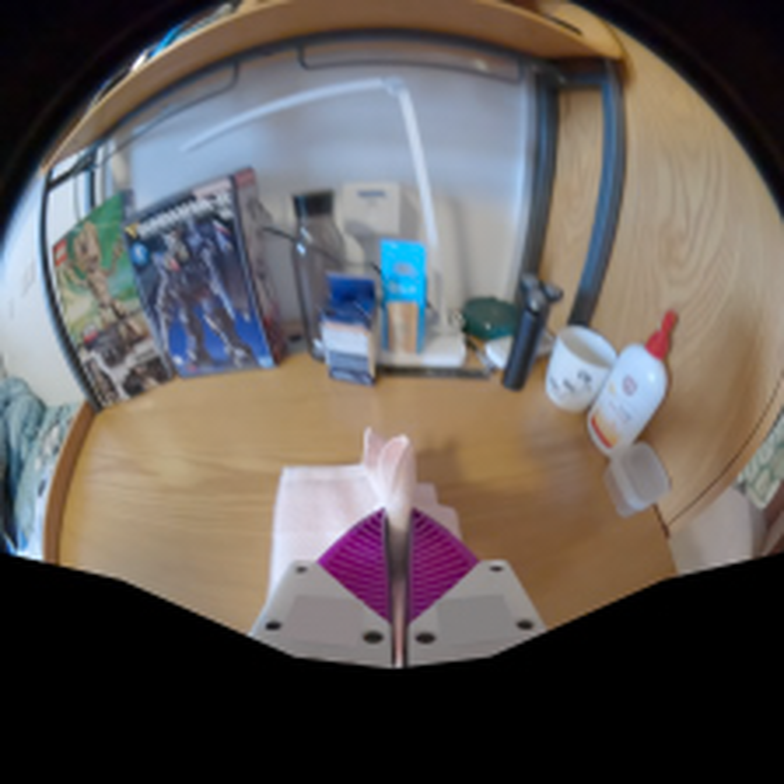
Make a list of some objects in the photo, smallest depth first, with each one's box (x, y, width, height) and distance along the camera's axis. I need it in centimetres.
1. clear plastic container: [606, 441, 62, 77], 25.9 cm
2. white bottle with red cap: [588, 312, 88, 143], 26.0 cm
3. robot model kit box: [126, 175, 154, 203], 29.7 cm
4. black electric shaver: [504, 273, 60, 115], 31.9 cm
5. white cup: [546, 326, 70, 87], 33.1 cm
6. clear bottle: [290, 192, 53, 168], 36.0 cm
7. white desk lamp: [182, 77, 284, 291], 45.8 cm

